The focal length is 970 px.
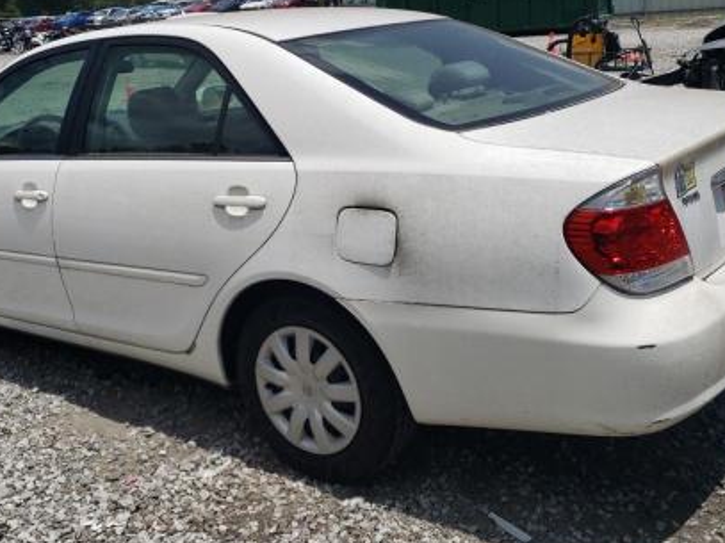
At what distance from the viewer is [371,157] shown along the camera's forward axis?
3077mm

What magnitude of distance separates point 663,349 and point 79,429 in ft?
8.04

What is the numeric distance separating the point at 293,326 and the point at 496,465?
0.93 meters

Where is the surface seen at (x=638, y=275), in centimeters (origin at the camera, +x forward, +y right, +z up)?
(280, 77, -1)

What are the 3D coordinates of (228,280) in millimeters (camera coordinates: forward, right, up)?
(3386, -471, -31)

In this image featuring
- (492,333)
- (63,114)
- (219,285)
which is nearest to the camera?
(492,333)

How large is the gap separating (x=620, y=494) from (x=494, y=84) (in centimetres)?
151

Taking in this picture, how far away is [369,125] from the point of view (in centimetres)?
312

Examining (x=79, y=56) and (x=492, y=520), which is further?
(x=79, y=56)

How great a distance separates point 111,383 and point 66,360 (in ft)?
1.50

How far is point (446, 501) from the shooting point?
11.0 ft

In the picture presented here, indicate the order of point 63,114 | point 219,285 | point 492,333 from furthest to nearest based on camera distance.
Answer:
point 63,114 > point 219,285 > point 492,333

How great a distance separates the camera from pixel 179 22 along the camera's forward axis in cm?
396

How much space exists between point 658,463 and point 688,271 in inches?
35.6

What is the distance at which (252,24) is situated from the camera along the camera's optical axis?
3777 mm

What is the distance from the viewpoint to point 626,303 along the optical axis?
2771 mm

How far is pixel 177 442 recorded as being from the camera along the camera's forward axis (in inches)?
153

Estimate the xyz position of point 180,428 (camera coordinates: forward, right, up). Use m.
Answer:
(4.02, -0.76, -0.66)

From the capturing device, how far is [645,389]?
2.78 metres

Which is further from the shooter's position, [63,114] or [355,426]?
[63,114]

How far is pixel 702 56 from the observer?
7.71 meters

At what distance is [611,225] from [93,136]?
218 cm

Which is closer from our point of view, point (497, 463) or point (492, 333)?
point (492, 333)
